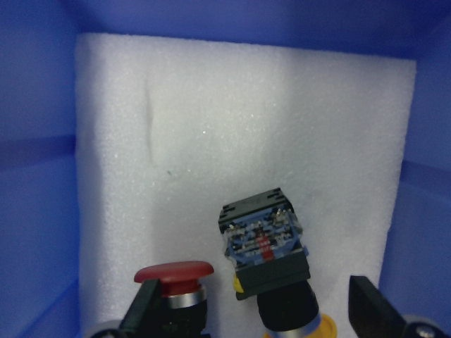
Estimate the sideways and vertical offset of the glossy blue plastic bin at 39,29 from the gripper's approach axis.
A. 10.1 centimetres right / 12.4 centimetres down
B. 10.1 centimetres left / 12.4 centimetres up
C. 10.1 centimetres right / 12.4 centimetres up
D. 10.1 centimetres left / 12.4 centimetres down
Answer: B.
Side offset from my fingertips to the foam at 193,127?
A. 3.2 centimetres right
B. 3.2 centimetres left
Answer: B.
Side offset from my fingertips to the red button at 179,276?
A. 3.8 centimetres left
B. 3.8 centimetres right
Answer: A.
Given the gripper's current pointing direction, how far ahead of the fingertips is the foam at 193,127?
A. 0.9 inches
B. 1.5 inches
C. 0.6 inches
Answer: B.
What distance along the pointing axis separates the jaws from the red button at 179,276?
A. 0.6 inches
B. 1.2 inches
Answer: A.
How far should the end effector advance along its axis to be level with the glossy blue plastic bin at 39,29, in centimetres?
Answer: 0.6 centimetres
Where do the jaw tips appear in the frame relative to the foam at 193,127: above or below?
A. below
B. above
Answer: A.
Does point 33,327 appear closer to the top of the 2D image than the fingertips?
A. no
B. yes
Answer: A.
